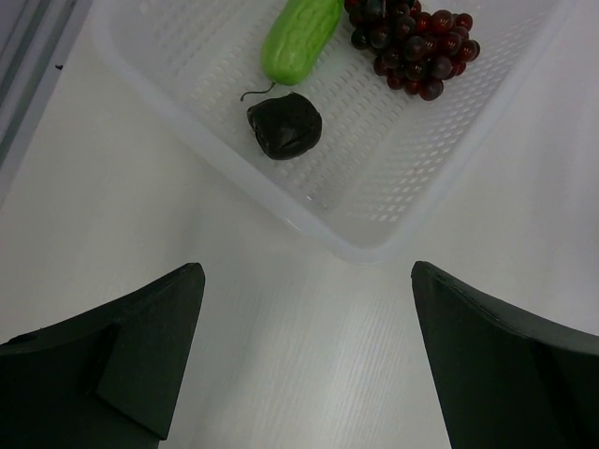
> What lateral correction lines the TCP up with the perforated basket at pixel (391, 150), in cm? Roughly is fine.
Around 8 cm to the right.
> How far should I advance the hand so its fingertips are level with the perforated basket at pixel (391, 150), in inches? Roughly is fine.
Looks like 8 in.
